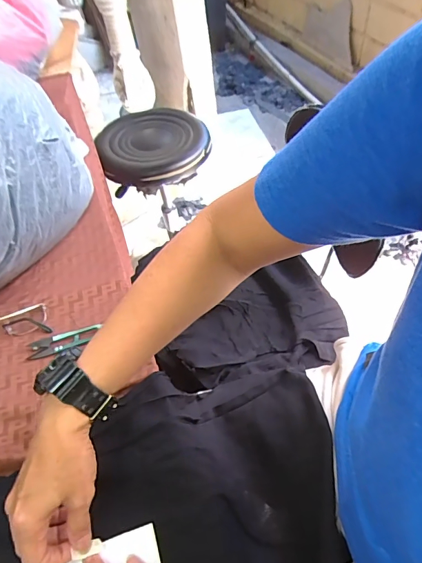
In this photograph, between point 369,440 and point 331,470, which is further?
point 331,470

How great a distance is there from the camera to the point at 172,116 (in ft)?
3.75

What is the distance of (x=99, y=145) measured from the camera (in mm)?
1093

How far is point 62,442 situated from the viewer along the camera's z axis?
322 mm

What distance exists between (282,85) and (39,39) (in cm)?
159.7

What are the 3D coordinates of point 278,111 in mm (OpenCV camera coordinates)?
(345, -855, 2034)

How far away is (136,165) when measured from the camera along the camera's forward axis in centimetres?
102.2

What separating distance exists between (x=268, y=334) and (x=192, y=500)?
1.020 ft

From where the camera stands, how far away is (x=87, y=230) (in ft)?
2.14

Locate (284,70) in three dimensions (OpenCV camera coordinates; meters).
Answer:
(0.416, -1.173, 2.261)

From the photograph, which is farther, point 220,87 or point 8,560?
point 220,87

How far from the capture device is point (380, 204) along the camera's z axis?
0.24 metres

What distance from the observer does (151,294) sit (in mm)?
350

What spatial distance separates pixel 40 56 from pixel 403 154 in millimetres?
918

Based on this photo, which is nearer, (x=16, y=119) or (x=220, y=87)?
(x=16, y=119)

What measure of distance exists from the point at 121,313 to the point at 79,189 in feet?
1.21

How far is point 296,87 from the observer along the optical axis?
7.120ft

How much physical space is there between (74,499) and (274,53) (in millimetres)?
2529

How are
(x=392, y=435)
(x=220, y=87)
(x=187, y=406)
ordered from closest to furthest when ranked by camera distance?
(x=392, y=435), (x=187, y=406), (x=220, y=87)

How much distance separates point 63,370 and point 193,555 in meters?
0.21

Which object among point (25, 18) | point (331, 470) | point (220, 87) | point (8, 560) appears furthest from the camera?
point (220, 87)

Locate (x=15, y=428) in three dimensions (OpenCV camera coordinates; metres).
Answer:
(-0.218, 0.165, 0.448)

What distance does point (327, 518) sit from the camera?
16.99 inches
